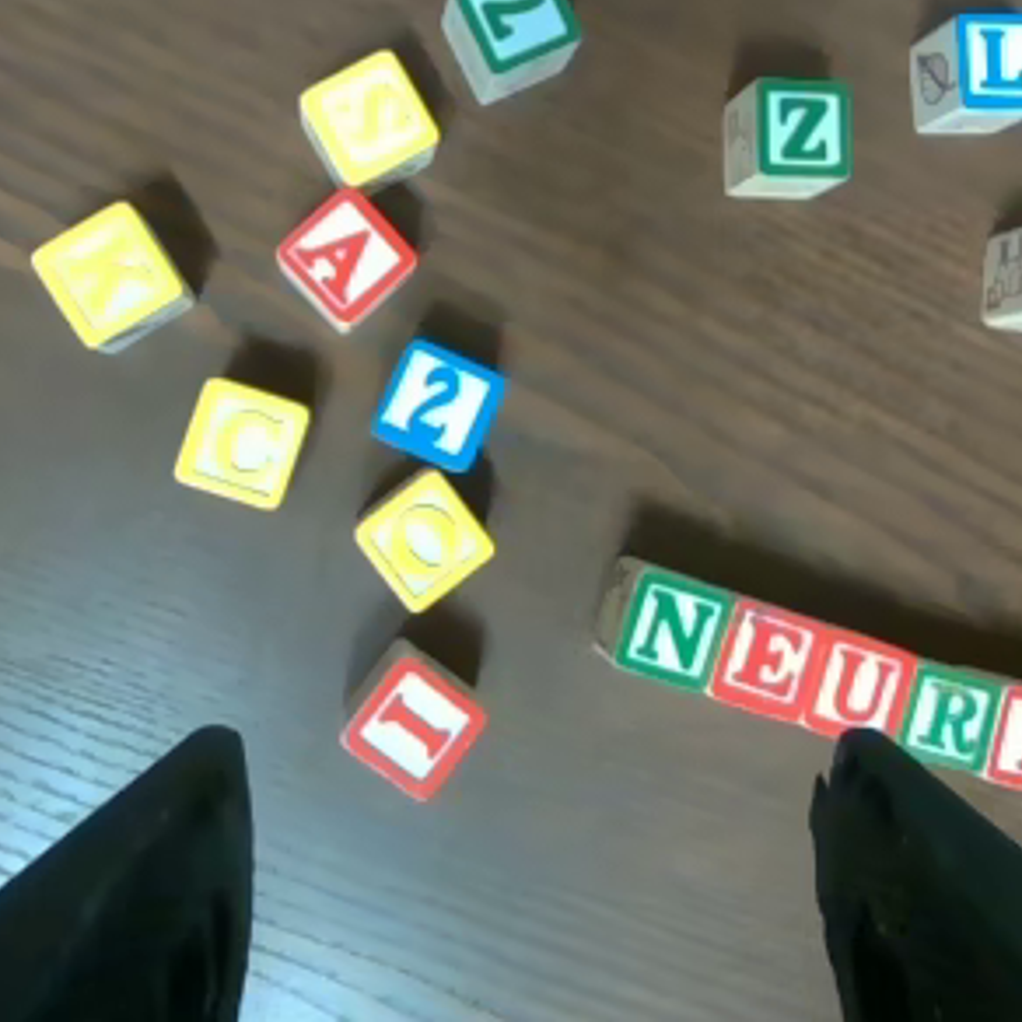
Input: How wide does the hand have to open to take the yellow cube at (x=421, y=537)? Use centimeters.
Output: 3.0 centimetres
